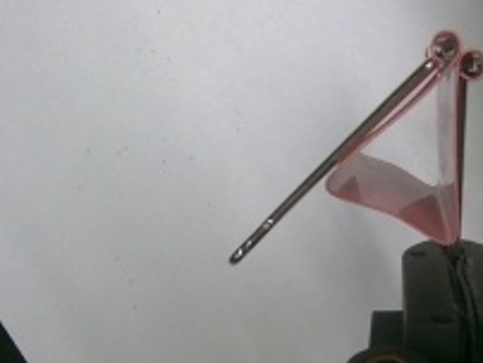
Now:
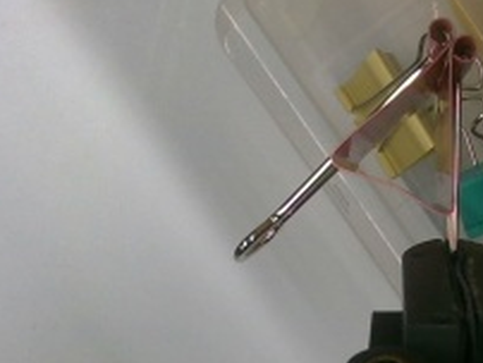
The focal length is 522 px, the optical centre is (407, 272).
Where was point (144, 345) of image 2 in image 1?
[265, 197]
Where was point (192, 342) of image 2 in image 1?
[344, 199]
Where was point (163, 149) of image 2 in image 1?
out of view
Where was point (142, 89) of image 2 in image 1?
out of view
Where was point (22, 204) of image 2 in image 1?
out of view
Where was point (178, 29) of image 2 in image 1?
out of view
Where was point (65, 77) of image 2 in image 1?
out of view
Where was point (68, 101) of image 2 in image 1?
out of view
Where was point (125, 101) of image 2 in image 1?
out of view
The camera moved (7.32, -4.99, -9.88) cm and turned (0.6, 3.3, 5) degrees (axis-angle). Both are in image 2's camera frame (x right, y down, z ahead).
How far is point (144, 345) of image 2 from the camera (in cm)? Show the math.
Same point in image 1: (265, 197)
Lens distortion: small
With the camera's turn undone = (265, 197) rotated by (-0.6, -3.3, -5) degrees = (227, 215)
Disparity in y = 215 − 345 = -130 px
Pixels from centre = 215 − 272 = -57 px
Depth = (focal length × move down − pixels from centre × move ahead) / disparity = (522 × (-4.99) − (-57) × (-9.88)) / (-130) = (-2604.78 − 563.16) / (-130) = -3167.94 / (-130) = 24.4 cm
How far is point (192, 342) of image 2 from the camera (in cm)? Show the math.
Same point in image 1: (344, 199)
Lens distortion: small
With the camera's turn undone = (344, 199) rotated by (-0.6, -3.3, -5) degrees = (307, 211)
Disparity in y = 211 − 342 = -131 px
Pixels from centre = 211 − 272 = -61 px
Depth = (focal length × move down − pixels from centre × move ahead) / disparity = (522 × (-4.99) − (-61) × (-9.88)) / (-131) = (-2604.78 − 602.68) / (-131) = -3207.46 / (-131) = 24.5 cm
